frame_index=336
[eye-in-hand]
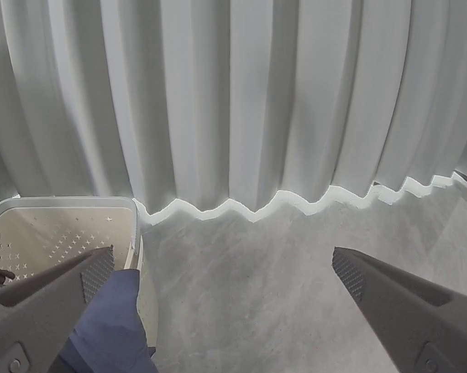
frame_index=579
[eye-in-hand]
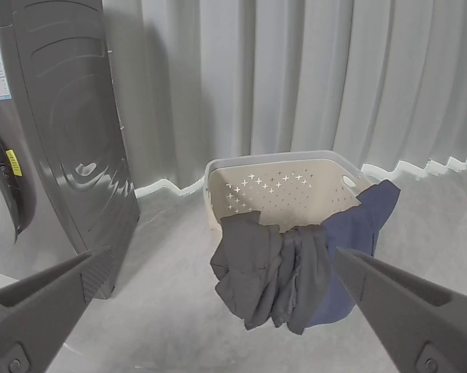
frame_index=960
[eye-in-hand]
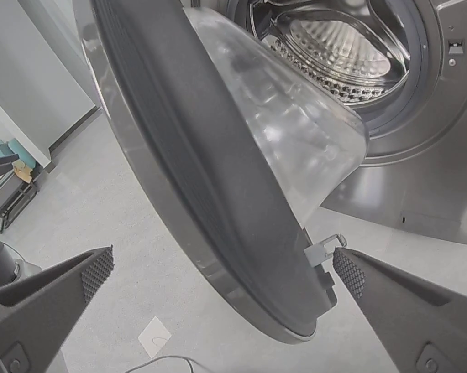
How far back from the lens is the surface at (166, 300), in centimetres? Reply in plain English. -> Depth: 71.7 centimetres.
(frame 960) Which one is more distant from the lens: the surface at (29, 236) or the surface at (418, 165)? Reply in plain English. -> the surface at (29, 236)
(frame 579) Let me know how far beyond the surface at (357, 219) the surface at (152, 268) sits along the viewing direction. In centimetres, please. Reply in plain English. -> 30.1 centimetres farther.
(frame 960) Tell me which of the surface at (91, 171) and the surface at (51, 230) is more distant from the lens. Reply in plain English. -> The surface at (91, 171) sits farther back.
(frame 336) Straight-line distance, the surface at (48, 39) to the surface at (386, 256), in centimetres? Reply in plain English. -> Straight line: 136.4 centimetres.
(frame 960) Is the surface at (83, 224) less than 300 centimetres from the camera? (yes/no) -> yes
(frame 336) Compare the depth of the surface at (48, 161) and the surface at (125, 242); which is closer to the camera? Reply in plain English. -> It looks like the surface at (125, 242) is nearer.
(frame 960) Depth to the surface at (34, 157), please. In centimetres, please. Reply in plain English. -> 204.1 centimetres.
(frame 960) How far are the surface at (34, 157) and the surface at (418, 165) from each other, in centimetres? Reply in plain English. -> Best guess: 296.0 centimetres.
